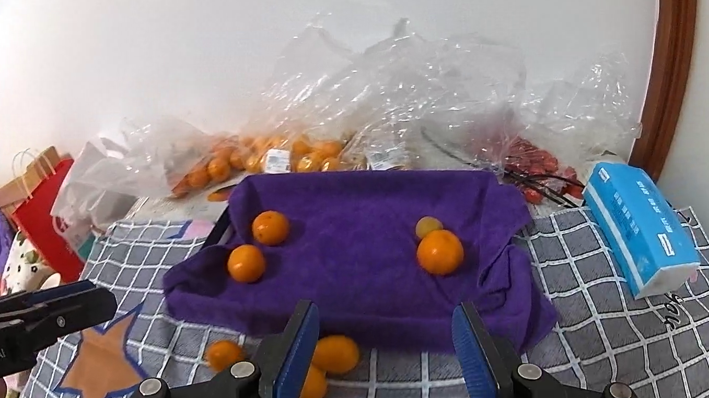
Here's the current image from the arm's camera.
Was the camera aimed too far left to have the blue tissue pack centred? Answer: Yes.
Turned a quarter turn clockwise, would the orange at column 440, row 254 sit above the blue tissue pack in the picture? Answer: Yes.
